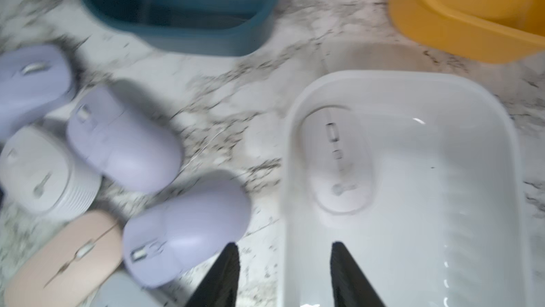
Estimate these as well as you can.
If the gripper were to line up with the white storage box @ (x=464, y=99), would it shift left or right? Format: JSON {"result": "right"}
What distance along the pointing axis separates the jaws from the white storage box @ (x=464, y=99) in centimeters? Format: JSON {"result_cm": 10.5}
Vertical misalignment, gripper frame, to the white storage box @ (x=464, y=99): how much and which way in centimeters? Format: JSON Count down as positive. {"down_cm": -2.8}
